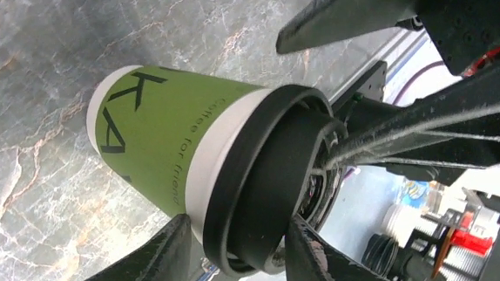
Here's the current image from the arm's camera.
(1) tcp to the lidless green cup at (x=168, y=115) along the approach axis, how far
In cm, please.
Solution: About 3.7 cm
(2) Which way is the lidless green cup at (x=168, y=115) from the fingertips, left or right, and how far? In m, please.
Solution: Left 0.028 m
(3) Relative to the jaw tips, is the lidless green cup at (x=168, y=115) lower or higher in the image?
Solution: Higher
